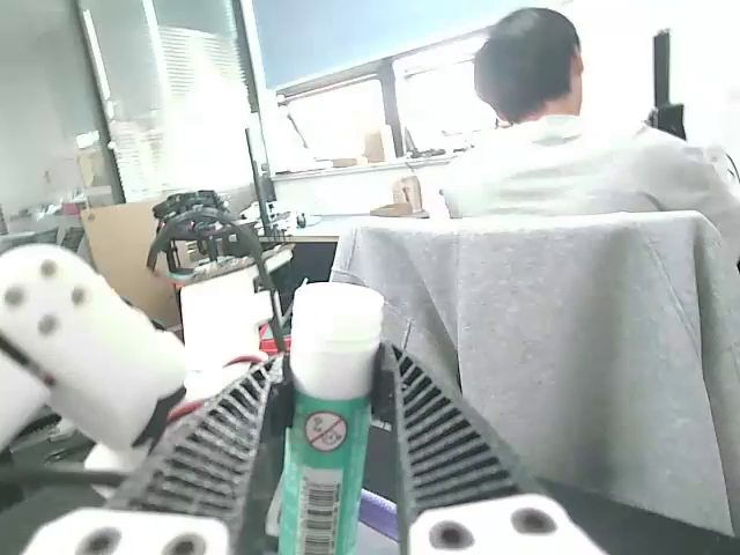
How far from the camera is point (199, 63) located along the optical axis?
379.0 centimetres

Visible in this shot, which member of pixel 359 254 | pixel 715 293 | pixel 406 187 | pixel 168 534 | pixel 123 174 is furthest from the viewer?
pixel 123 174

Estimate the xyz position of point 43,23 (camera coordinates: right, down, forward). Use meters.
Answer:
(-1.987, -1.542, 3.250)

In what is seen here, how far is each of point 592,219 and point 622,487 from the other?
0.291m

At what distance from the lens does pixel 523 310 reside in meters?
0.582

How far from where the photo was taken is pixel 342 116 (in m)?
3.303

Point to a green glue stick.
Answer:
[335, 311]

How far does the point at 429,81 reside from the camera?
2907 millimetres

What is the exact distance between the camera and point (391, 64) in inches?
118.51

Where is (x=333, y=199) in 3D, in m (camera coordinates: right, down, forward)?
(-0.198, -0.481, 3.472)

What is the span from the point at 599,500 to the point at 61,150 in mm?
3688

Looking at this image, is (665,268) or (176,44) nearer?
(665,268)

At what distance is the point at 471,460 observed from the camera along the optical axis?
0.305ft

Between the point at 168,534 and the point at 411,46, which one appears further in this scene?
the point at 411,46

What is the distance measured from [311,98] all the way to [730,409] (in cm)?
326.1

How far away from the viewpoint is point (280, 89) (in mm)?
3572

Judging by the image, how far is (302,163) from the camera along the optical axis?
3.596 metres

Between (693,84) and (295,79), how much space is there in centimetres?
235.6
